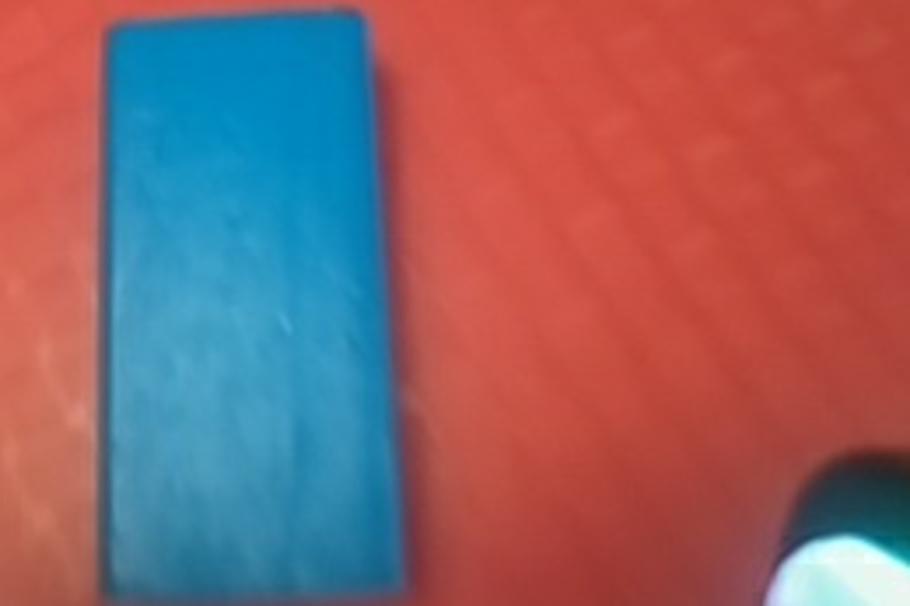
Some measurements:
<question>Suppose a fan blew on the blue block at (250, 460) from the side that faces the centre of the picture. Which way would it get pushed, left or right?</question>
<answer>left</answer>
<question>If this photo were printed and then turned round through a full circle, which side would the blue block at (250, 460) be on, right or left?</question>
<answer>left</answer>
